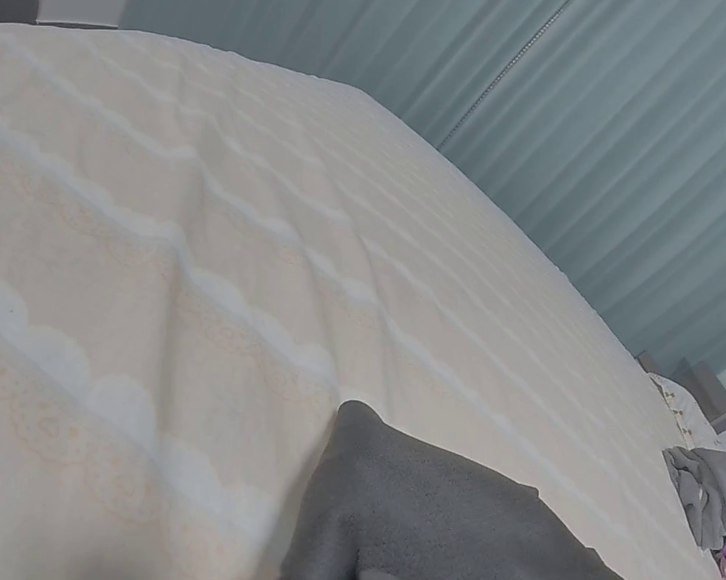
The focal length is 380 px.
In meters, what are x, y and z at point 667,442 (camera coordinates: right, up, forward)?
(0.728, -0.313, 0.718)

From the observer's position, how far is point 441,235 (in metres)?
0.466

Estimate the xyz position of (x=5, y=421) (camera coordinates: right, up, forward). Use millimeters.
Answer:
(-94, -29, 71)

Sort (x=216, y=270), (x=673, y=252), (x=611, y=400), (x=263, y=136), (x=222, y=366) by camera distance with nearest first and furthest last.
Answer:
(x=222, y=366), (x=216, y=270), (x=263, y=136), (x=611, y=400), (x=673, y=252)

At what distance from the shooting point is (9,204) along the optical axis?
0.390 feet

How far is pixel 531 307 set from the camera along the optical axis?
53.0 centimetres

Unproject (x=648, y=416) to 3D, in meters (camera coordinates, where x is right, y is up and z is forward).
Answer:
(0.642, -0.246, 0.711)

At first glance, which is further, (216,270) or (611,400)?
(611,400)

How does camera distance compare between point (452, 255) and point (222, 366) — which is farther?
point (452, 255)

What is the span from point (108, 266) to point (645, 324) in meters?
1.975

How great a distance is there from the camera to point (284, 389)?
5.64 inches

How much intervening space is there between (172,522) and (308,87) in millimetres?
767

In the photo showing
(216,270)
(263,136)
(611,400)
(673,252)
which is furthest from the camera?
(673,252)

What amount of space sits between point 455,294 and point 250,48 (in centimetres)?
165.2

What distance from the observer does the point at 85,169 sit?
16.1cm

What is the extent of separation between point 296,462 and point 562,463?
9.65 inches

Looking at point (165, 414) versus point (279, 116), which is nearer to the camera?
point (165, 414)

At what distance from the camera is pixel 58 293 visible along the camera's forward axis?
108 mm

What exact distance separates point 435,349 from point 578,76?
5.001 ft

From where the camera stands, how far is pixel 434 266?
0.365m

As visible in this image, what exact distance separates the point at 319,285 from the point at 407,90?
1.481 m

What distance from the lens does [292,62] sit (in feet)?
4.938

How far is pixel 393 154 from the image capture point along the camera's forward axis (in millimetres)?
671
